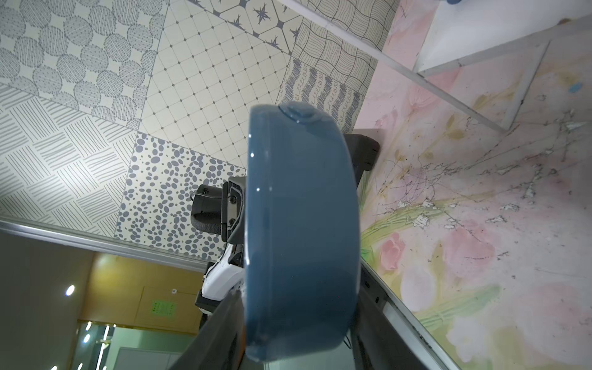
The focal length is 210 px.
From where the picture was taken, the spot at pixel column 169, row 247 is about 0.672 metres away.
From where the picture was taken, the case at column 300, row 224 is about 0.073 metres away.
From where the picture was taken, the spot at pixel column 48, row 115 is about 0.528 metres away.
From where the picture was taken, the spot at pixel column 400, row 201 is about 0.404 metres away.
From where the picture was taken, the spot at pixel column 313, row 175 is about 0.078 metres away.
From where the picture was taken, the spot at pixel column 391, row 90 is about 0.529 metres away.
